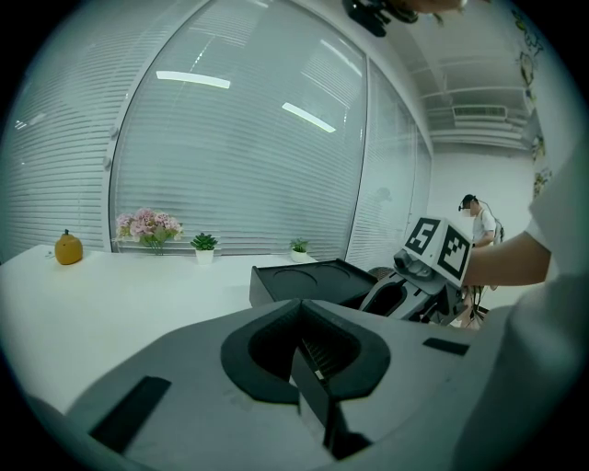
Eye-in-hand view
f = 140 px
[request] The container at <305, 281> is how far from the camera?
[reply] 253 mm
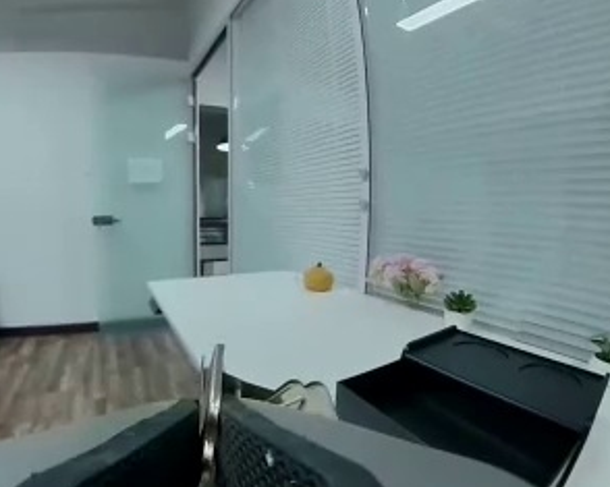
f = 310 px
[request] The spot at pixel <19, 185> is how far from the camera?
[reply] 1800 mm
